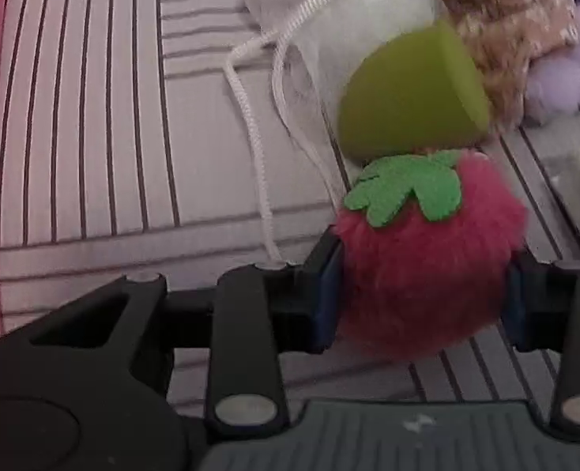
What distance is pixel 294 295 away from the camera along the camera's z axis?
11.3 cm

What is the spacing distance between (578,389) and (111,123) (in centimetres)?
17.3

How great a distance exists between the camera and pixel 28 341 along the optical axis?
0.080m

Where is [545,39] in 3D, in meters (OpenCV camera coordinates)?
(0.083, -0.063, 0.172)

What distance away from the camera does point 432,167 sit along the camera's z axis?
0.427ft

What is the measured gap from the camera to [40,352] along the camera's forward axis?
0.076 m

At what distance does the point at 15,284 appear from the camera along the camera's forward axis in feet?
0.550

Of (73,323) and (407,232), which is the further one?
(407,232)

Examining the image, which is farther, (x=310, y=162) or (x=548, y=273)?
(x=310, y=162)

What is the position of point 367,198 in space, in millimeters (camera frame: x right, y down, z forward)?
(18, -8, 133)

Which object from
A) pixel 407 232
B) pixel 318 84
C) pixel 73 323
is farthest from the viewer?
pixel 318 84

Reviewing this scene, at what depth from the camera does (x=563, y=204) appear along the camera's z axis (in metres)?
0.188

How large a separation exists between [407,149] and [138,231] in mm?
85

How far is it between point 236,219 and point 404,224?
2.77 inches

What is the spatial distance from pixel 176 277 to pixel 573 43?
0.498ft

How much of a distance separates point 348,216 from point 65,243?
0.093 metres

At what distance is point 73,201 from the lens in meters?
0.182

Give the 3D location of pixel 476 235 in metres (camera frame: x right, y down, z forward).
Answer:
(0.039, 0.001, 0.121)

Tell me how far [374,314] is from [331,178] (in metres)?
0.069

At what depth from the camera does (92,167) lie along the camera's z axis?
188mm

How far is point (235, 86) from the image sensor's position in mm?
204

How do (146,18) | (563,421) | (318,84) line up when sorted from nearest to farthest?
(563,421) → (318,84) → (146,18)

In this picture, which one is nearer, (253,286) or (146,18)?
(253,286)
